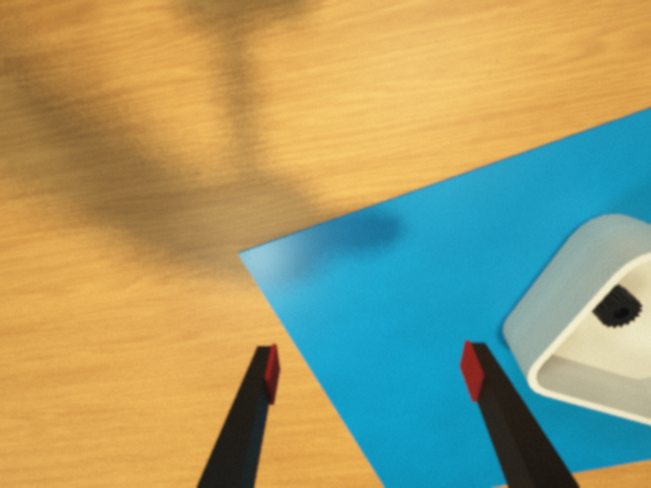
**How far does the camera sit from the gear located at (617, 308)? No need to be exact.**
about 9 inches

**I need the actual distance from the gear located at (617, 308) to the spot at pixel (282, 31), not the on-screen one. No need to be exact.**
about 11 inches

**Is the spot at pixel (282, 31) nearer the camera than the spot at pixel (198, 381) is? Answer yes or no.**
yes

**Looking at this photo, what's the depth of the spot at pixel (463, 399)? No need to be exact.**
about 12 inches

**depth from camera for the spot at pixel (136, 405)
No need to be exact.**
about 14 inches

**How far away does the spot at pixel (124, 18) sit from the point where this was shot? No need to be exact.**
about 7 inches

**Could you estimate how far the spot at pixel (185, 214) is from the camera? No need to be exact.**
about 9 inches

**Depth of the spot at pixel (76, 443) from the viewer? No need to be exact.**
about 15 inches

